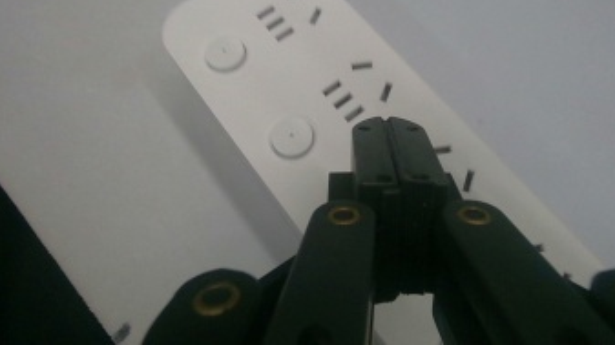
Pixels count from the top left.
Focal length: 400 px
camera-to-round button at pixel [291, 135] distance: 0.135 m
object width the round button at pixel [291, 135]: 0.015 m
